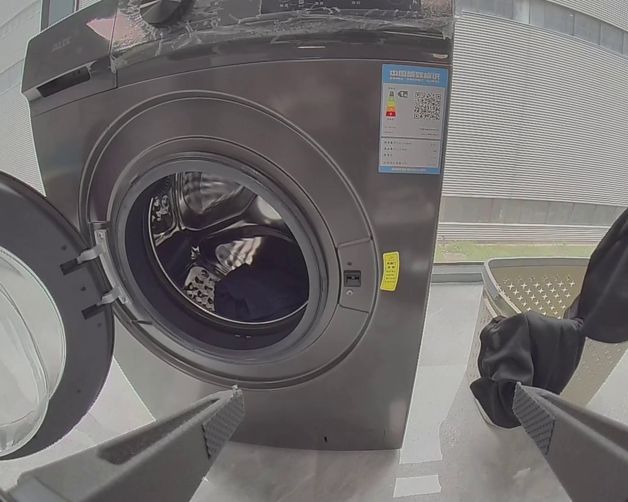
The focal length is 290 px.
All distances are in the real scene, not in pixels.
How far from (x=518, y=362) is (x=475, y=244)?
875 millimetres

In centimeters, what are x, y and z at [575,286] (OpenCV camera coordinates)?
(70.2, 10.3, 59.2)

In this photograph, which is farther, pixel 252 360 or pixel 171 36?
pixel 252 360

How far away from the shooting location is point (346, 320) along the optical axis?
0.403m

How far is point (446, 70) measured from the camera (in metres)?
0.241

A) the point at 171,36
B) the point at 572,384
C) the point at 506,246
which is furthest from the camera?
the point at 506,246

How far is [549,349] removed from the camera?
373 millimetres

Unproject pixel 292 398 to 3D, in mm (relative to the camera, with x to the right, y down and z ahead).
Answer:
(-46, 262, 496)

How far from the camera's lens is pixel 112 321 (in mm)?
452

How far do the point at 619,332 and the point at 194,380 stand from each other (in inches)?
29.21

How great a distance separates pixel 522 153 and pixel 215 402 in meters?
1.297

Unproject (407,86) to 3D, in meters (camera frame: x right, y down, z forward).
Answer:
(0.087, -0.164, 0.255)

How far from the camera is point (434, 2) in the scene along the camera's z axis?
0.206 meters

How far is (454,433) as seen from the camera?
57.4cm

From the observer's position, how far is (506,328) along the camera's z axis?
427 mm

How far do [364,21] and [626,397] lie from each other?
1.102m

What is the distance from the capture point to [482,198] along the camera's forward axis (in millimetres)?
1065

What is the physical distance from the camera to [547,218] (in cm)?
105.3

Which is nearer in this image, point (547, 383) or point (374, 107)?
point (374, 107)

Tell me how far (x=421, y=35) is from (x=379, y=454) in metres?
0.753

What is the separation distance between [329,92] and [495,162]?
1.024 m

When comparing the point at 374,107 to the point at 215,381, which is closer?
the point at 374,107

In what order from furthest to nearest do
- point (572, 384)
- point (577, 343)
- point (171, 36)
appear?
point (572, 384) → point (577, 343) → point (171, 36)
